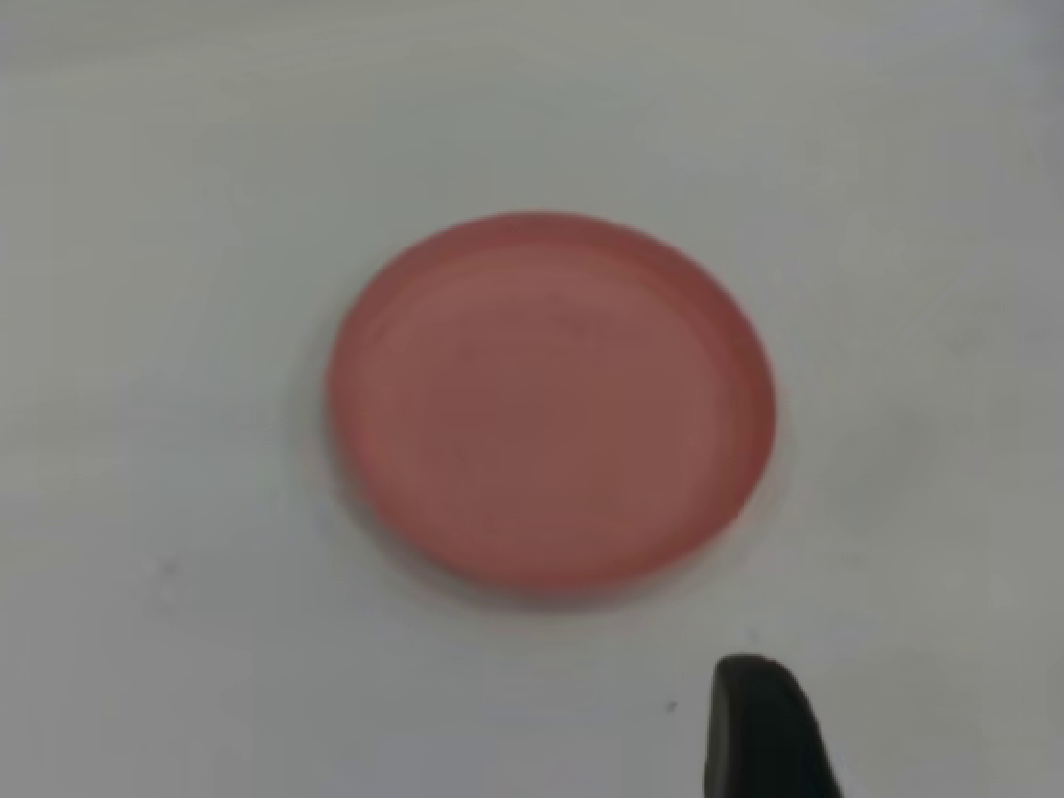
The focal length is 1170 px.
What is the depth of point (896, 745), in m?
0.468
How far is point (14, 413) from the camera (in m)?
0.519
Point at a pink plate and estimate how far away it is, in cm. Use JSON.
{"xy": [551, 399], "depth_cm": 53.7}
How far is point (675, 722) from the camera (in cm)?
46.7
